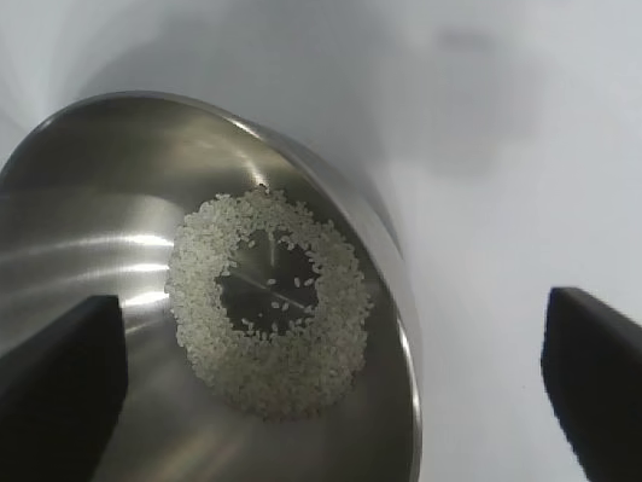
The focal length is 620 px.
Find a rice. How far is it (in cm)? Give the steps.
Location: (290, 373)
Edges: (245, 194), (296, 418)
Size in the image = sqrt((296 - 245)**2 + (418 - 194)**2) = 230 px
Real size ~ 10.5 cm
Distance = focal length * real size / size in the image = 620 * 10.5 / 230 = 28.3 cm
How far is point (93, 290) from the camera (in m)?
0.287
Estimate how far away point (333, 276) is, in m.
0.279
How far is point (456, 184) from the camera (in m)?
0.261
